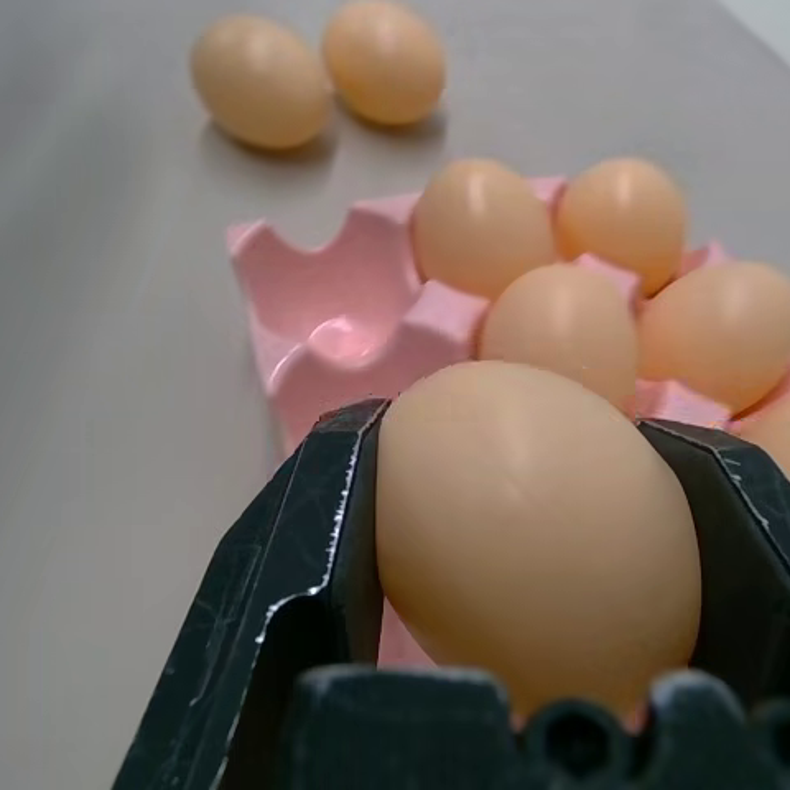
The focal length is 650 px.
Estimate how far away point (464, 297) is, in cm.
16.4
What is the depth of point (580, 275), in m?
0.15
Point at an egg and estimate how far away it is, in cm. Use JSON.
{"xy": [259, 81], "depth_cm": 20.3}
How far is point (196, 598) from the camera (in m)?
0.06
